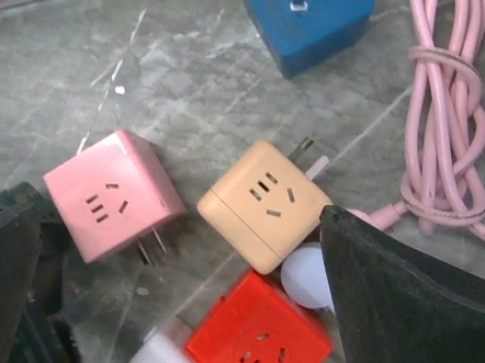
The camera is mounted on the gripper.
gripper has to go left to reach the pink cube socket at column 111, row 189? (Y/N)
Y
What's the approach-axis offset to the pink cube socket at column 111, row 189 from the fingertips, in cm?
Approximately 8.0 centimetres
